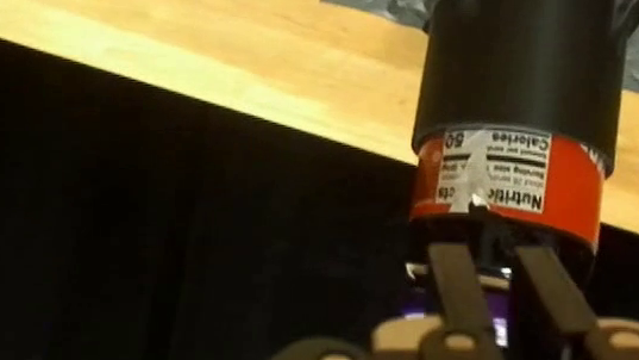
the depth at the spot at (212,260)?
70.1 centimeters
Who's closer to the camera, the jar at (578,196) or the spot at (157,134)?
the jar at (578,196)
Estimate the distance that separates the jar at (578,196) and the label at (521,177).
2.4 centimeters
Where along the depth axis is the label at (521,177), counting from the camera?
31.1 centimeters
